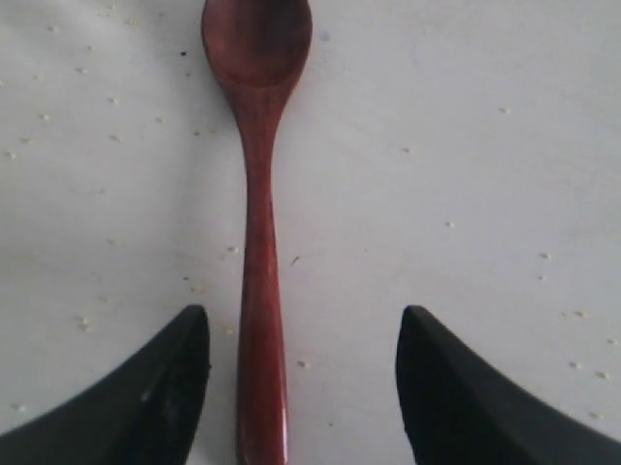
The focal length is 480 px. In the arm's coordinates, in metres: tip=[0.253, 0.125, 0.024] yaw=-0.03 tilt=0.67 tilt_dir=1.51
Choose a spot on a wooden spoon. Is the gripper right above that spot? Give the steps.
Wooden spoon: at (255, 39)
Where the gripper would land: (301, 345)
Gap right in the picture ≈ -0.020 m
Gap up in the picture ≈ 0.111 m
Picture right, in the arm's axes = (cos(yaw), sin(yaw)) = (cos(-0.03), sin(-0.03)) = (1.000, -0.030)
Picture up, in the arm's axes = (-sin(yaw), cos(yaw)) = (0.030, 1.000)
Move = gap right * picture right + gap up * picture up = -0.020 * (1.000, -0.030) + 0.111 * (0.030, 1.000) = (-0.017, 0.112) m
Goal = tip + move = (0.253, 0.125) + (-0.017, 0.112) = (0.236, 0.237) m
Distance to move = sqrt((-0.017)^2 + 0.112^2) = 0.113 m
Lined up (within 0.02 m)? 0.113 >= 0.02, so no
